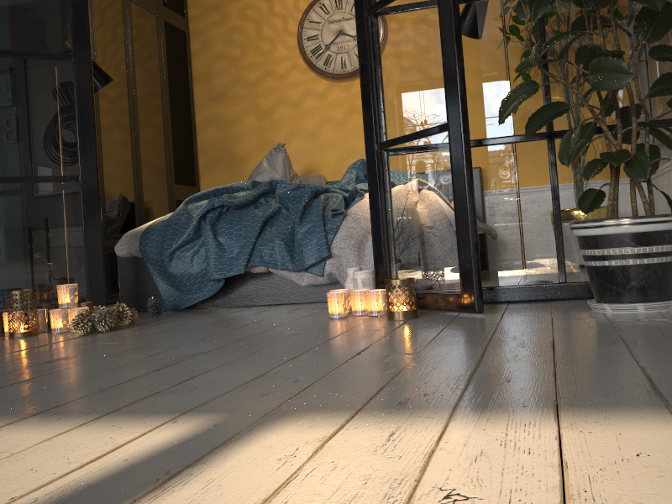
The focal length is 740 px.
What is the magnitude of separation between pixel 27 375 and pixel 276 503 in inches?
52.4

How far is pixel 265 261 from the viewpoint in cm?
355

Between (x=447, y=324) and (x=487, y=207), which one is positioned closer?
(x=447, y=324)

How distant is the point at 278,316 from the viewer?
10.2ft

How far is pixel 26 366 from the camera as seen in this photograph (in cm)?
211

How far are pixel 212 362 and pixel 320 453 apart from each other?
0.96 m

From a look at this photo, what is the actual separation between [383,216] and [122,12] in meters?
3.13

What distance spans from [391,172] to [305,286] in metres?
0.95

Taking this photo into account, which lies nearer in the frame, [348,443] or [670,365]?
[348,443]

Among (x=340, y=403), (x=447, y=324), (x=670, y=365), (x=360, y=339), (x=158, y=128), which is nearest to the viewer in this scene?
(x=340, y=403)

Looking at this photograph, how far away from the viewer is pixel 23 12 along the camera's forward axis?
324cm

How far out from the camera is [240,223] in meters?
3.70

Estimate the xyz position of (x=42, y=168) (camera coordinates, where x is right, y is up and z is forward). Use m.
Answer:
(-1.29, 0.37, 3.27)

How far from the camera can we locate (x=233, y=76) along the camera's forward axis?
6.05m

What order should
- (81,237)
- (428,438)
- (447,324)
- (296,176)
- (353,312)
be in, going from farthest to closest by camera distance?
1. (296,176)
2. (81,237)
3. (353,312)
4. (447,324)
5. (428,438)

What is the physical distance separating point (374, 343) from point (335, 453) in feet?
3.41

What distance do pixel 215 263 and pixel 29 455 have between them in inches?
98.7

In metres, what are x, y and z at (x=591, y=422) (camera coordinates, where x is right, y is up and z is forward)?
(0.36, -0.24, 1.06)

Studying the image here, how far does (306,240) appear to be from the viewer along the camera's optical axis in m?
3.49

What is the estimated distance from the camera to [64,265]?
331 centimetres

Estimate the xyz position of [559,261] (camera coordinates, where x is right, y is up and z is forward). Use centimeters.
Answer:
(86, -4, 284)

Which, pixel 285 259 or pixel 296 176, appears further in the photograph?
pixel 296 176

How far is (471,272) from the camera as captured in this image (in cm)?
251
